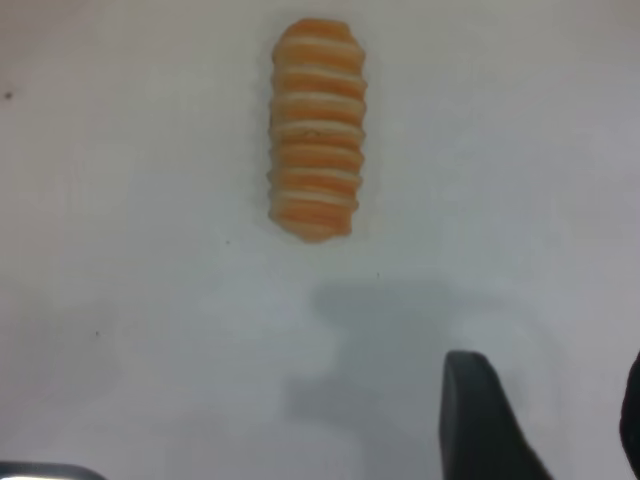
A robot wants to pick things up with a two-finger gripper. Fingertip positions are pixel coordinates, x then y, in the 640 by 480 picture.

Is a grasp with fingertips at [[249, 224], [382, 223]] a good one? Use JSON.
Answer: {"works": false, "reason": "off_balance"}

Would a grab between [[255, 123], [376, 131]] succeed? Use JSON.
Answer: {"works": true}

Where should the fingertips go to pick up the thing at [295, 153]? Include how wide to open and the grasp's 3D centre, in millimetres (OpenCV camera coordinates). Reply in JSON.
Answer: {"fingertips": [[252, 130], [378, 138]], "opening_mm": 86, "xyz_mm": [1, -76, 415]}

